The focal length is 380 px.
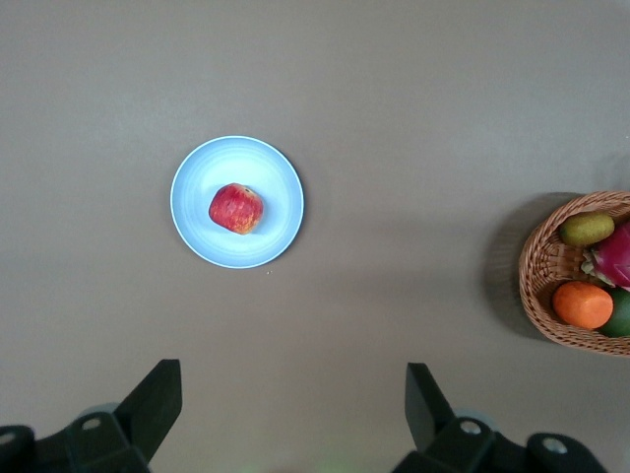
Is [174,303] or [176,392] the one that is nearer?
[176,392]

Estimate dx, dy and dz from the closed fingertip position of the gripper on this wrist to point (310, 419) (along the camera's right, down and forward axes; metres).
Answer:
(-0.003, 0.249, 0.500)

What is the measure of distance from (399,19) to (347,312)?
17.90 inches

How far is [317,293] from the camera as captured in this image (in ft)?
2.05

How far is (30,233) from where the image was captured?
1.956ft

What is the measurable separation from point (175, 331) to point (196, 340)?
0.04m

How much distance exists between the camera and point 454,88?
57.2cm

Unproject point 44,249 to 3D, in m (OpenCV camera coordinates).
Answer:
(-0.434, 0.014, 0.601)

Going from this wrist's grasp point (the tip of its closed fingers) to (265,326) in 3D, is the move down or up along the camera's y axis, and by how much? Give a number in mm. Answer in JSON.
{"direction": "down", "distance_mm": 80}

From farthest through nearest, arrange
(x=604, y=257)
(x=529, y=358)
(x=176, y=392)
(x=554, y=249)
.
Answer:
(x=529, y=358), (x=554, y=249), (x=604, y=257), (x=176, y=392)

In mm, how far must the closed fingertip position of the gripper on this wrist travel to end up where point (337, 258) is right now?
454

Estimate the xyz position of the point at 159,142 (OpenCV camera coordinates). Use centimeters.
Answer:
(-24.0, -14.9, 57.6)

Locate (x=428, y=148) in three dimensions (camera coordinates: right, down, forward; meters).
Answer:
(0.171, -0.143, 0.588)

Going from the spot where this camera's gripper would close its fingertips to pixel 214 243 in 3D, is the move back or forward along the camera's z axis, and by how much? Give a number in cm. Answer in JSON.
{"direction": "forward", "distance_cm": 43.0}

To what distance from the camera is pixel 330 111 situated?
0.57m

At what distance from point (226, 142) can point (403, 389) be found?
50.0 centimetres

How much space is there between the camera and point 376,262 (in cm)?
61.7

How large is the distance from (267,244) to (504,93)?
43.0 centimetres

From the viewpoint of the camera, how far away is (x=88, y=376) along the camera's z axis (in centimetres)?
64.1

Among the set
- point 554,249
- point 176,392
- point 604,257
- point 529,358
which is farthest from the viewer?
point 529,358

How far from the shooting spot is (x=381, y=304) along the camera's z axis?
0.63 meters

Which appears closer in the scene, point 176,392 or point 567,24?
point 176,392

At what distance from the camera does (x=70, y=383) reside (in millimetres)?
642

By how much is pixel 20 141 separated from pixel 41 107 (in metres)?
0.06

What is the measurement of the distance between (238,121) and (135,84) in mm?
160

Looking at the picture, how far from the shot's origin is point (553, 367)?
65.8cm

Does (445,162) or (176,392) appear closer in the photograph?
(176,392)
